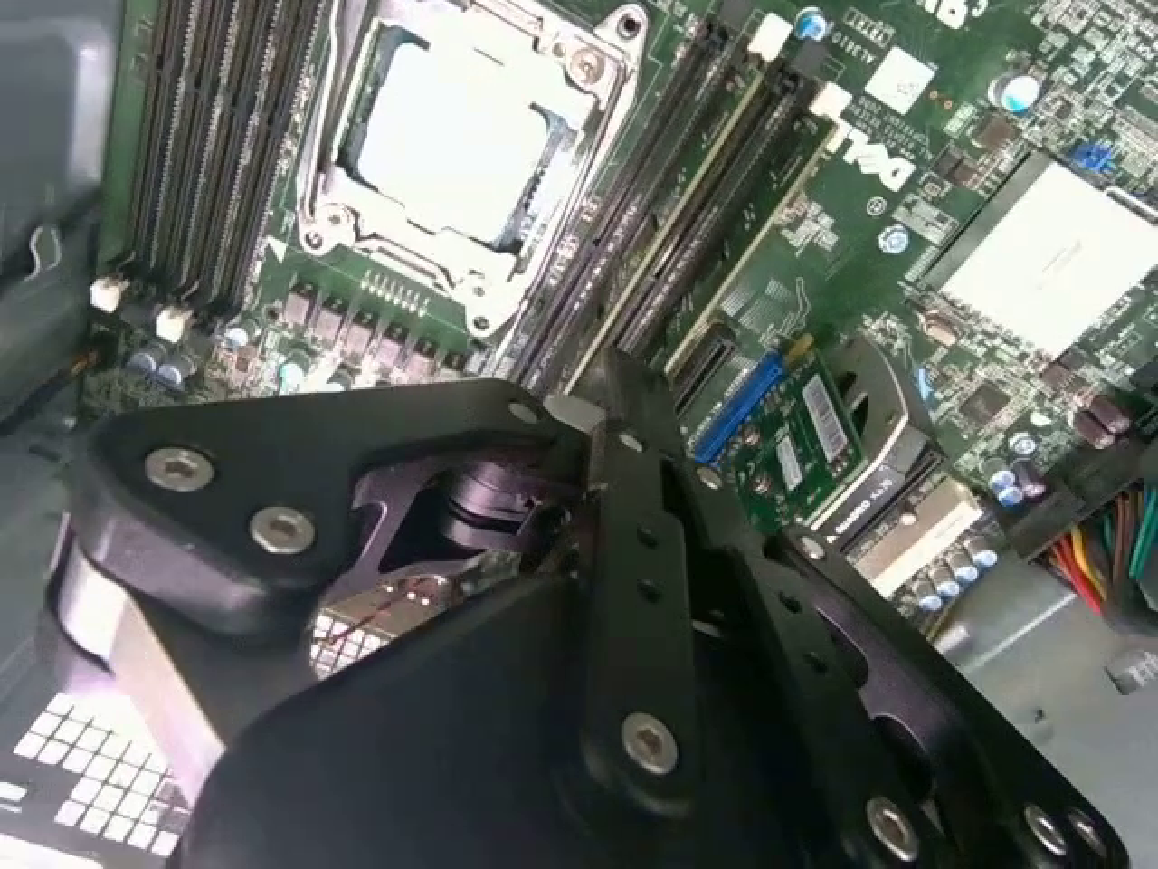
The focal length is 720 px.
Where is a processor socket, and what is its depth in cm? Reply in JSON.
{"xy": [464, 125], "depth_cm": 18.8}
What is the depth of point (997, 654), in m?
0.251
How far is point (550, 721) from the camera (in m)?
0.070
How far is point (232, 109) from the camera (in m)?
0.194
